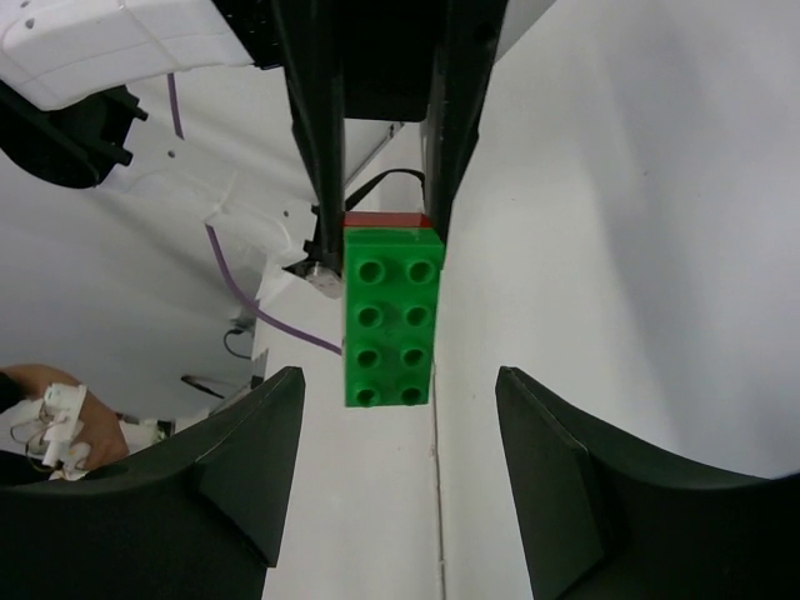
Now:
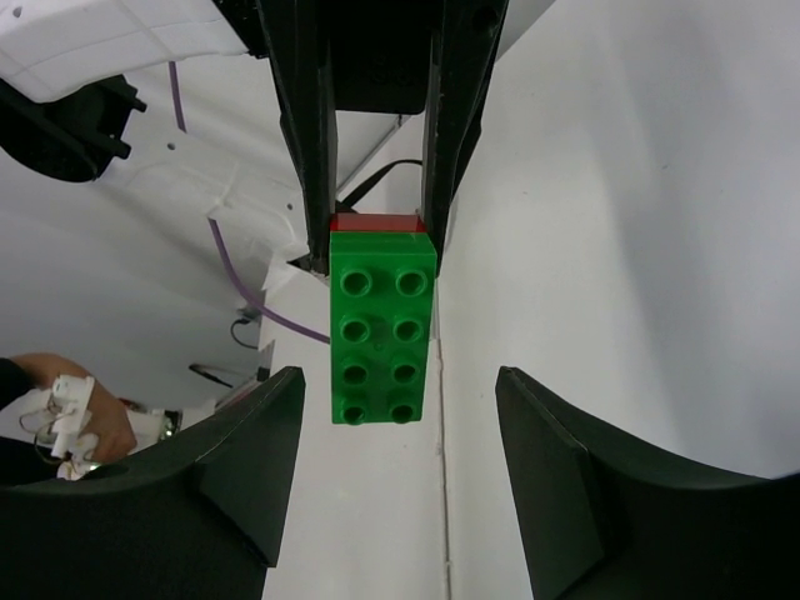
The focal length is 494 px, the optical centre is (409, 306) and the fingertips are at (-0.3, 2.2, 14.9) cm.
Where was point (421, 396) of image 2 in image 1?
[428, 381]
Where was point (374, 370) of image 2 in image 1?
[385, 354]
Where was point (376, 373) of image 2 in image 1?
[387, 356]
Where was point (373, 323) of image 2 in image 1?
[386, 309]
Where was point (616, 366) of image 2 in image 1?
[608, 367]
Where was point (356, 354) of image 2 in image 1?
[369, 339]
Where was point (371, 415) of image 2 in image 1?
[382, 398]
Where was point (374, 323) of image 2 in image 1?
[386, 309]
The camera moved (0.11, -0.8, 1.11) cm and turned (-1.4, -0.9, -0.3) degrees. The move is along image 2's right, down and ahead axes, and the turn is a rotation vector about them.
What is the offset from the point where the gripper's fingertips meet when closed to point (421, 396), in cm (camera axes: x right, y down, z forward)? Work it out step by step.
Match in image 1: (428, 381)
Lens distortion: small
Without the rotation = (428, 381) rotated by (1.4, 0.9, 0.3) degrees = (435, 369)
Disparity in y = 369 - 396 = -27 px
Pixels from centre = 369 - 306 = 63 px
Depth = (focal length × move down - pixels from centre × move ahead) / disparity = (494 × (-0.8) - 63 × 1.11) / (-27) = (-395.2 - 69.93) / (-27) = -465.13 / (-27) = 17.2 cm
Right of the camera = (x - centre x) × depth / focal length = (421 - 409) × 17.2 / 494 = 0.4 cm
Down from the camera = (y - centre y) × depth / focal length = (396 - 306) × 17.2 / 494 = 3.1 cm
Offset = (right, down, depth) - fingertips = (0.4, 3.1, 17.2) - (-0.3, 2.2, 14.9) = (0.7, 0.9, 2.3) cm
Is that point where the fingertips would close? no
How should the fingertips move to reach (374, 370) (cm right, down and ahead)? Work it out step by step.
Match in image 1: (385, 354)
Lens distortion: small
Without the rotation = (385, 354) rotated by (1.4, 0.9, 0.3) degrees = (393, 342)
Disparity in y = 342 - 370 = -28 px
Pixels from centre = 342 - 306 = 36 px
Depth = (focal length × move down - pixels from centre × move ahead) / disparity = (494 × (-0.8) - 36 × 1.11) / (-28) = (-395.2 - 39.96) / (-28) = -435.16 / (-28) = 15.5 cm
Right of the camera = (x - centre x) × depth / focal length = (374 - 409) × 15.5 / 494 = -1.1 cm
Down from the camera = (y - centre y) × depth / focal length = (370 - 306) × 15.5 / 494 = 2.0 cm
Offset = (right, down, depth) - fingertips = (-1.1, 2.0, 15.5) - (-0.3, 2.2, 14.9) = (-0.8, -0.2, 0.6) cm
Is that point where the fingertips would close? maybe
